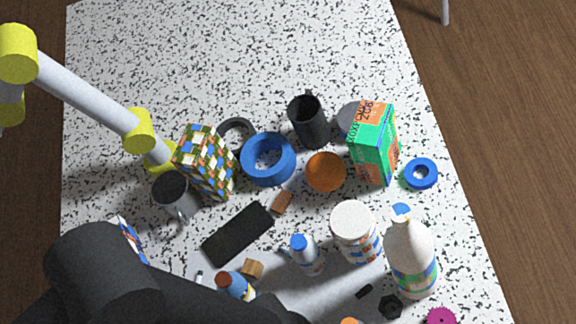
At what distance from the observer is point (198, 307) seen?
675 mm

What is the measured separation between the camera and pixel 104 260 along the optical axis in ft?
1.792

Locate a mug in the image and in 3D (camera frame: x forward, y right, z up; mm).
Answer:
[313, 129], at (1153, 51, 66)

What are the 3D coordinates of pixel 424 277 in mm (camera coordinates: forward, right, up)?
(916, 219, -187)

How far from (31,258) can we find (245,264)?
140.8 cm

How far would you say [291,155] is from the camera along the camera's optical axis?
1183mm

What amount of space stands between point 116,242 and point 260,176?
60.9 centimetres

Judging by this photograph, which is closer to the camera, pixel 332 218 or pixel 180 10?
pixel 332 218

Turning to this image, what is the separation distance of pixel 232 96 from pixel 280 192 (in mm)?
307

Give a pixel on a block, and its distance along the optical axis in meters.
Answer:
(252, 268), 1.093 meters

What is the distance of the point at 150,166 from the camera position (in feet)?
4.185

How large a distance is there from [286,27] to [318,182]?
0.483m

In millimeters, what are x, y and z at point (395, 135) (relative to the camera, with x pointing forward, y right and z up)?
(1096, 205, 50)

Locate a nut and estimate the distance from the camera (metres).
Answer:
(387, 300), 1.009 metres

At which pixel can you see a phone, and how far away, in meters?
(237, 234), 1.163 meters

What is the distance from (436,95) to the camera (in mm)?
2026

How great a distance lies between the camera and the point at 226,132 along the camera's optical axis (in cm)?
130.7

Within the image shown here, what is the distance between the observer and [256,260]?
3.605 feet

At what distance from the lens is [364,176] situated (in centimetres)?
113.0
